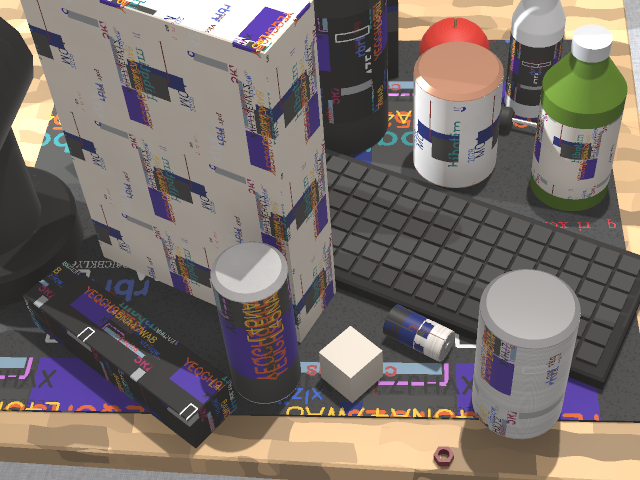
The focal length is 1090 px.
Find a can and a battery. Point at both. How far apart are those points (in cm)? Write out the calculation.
Can: pixel (456, 113), depth ≈ 88.6 cm
Battery: pixel (418, 332), depth ≈ 82.9 cm
Difference in the image plane ≈ 17.7 cm
Depth difference = 88.6 − 82.9 = 5.7 cm
Distance = √(difference in the image plane² + depth difference²) = √(17.7² + 5.7²) = 18.6 cm
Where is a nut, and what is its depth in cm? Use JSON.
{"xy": [443, 451], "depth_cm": 78.7}
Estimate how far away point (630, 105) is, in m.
1.017
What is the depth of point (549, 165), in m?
0.905
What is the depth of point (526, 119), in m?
1.010
